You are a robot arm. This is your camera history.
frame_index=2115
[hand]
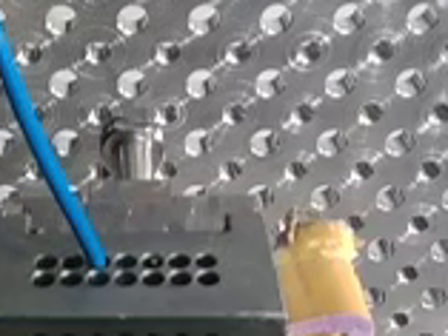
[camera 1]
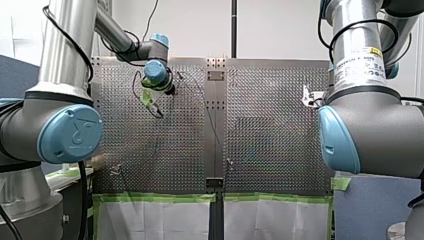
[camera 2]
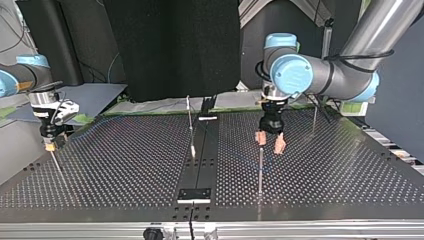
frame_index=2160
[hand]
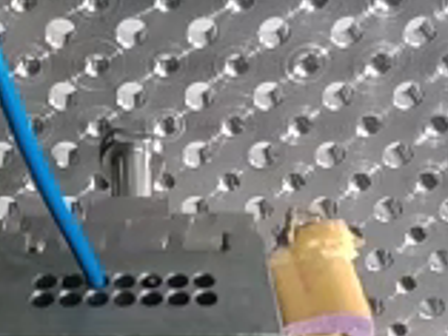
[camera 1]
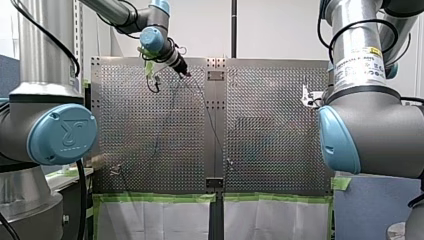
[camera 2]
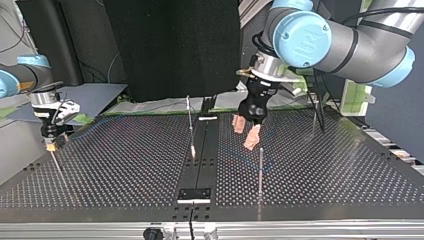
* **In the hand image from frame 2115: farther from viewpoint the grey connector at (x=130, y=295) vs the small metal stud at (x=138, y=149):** The small metal stud.
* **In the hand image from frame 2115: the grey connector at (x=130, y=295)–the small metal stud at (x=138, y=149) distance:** 0.143 m.
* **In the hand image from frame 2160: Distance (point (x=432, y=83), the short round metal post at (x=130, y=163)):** 0.091 m.
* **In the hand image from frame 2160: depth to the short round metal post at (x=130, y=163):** 0.254 m.
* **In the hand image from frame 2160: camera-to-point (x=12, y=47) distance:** 0.240 m.
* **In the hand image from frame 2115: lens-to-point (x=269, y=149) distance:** 0.270 m.
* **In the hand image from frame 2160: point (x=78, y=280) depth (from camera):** 0.115 m.
